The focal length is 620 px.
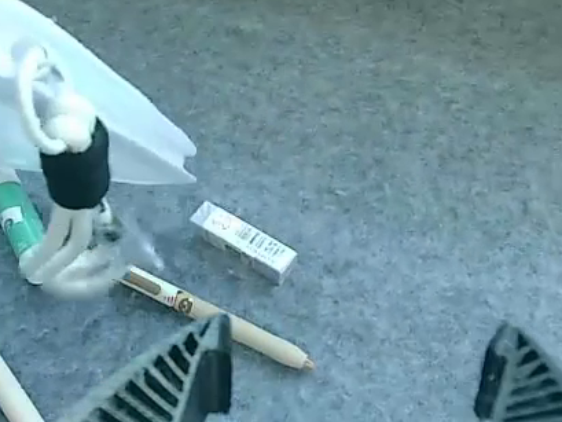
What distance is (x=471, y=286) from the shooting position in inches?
13.02

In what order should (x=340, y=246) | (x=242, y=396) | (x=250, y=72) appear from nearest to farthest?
1. (x=242, y=396)
2. (x=340, y=246)
3. (x=250, y=72)

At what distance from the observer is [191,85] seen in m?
0.40

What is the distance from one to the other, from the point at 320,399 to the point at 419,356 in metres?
0.05

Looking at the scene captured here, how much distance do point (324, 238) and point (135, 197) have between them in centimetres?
11.2

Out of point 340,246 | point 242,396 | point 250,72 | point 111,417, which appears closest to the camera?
point 111,417

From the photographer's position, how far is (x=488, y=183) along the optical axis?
1.196 ft

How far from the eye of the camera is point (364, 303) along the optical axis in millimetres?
324

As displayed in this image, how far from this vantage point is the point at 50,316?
0.32 m

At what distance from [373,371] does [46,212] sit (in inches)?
7.92

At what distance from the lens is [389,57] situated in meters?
0.41

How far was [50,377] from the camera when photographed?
0.994 feet

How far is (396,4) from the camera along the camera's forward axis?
441mm

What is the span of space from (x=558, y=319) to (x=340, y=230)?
0.12 metres

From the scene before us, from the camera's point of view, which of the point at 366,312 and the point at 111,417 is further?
the point at 366,312

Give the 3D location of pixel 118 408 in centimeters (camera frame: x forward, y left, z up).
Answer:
(9.9, 2.6, -3.2)

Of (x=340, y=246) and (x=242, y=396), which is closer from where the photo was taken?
(x=242, y=396)

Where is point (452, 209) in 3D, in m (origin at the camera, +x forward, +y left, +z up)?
(0.355, -0.098, 0.001)

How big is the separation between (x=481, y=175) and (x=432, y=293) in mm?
85

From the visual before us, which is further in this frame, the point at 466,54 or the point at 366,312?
the point at 466,54

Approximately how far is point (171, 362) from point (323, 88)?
0.31 meters

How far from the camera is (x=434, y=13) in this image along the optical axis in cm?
43.7

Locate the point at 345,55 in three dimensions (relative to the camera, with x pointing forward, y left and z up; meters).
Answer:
(0.415, -0.043, 0.104)
